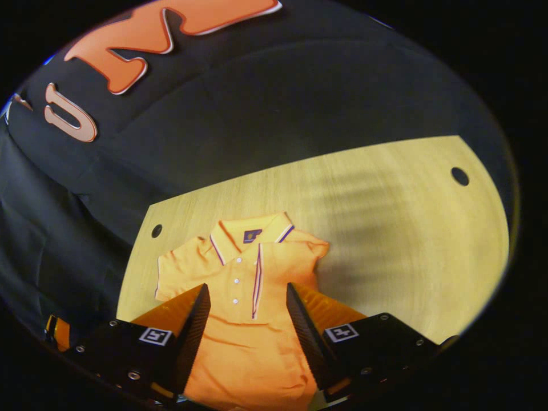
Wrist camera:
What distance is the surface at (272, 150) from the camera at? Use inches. 16.3
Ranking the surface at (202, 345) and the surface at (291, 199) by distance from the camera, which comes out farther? surface at (291, 199)
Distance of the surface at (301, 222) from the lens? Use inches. 13.9
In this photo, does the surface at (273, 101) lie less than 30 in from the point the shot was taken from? Yes.
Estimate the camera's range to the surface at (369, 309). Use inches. 7.8
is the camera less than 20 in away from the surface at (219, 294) Yes.
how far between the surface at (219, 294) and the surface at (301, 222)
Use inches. 8.9
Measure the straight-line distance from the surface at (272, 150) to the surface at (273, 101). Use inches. 5.7
